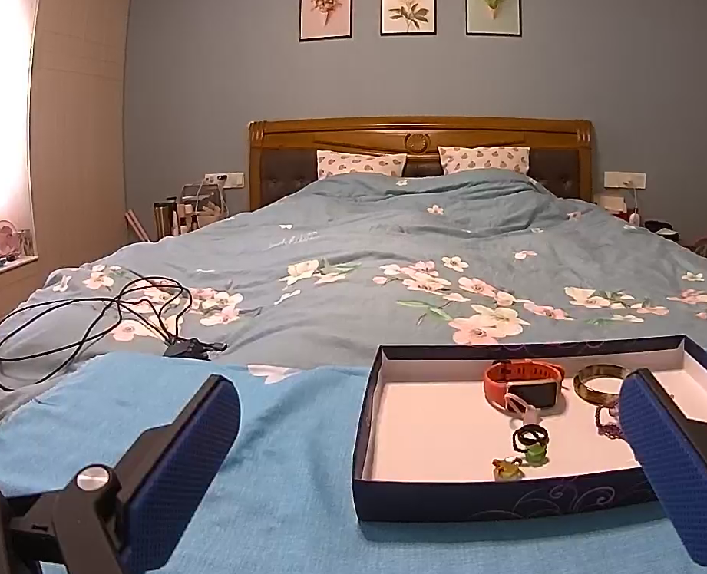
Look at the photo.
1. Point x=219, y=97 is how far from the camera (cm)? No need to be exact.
247 cm
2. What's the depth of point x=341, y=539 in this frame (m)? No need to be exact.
0.24 m
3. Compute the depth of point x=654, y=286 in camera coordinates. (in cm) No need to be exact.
91 cm
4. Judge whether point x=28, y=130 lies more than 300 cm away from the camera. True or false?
false
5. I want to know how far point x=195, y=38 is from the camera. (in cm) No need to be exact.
240 cm
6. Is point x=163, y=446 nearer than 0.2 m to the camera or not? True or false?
true
